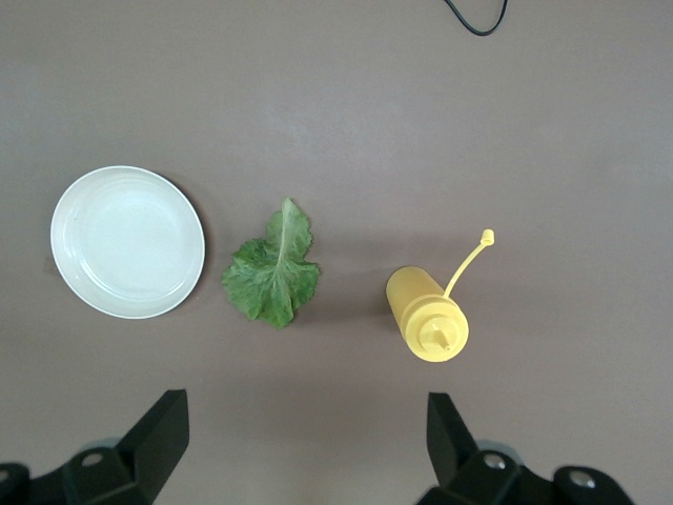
Q: Making a two-panel strip of the leaf and the yellow bottle seen at (431, 320) arranged as they are in the photo, which panel goes on the left, the yellow bottle seen at (431, 320) or the leaf?
[1] the yellow bottle
[2] the leaf
A: 2
Q: A tool is carried from the yellow bottle seen at (431, 320) straight over to the leaf. Does it head right or left in the picture?
[1] right
[2] left
A: 2
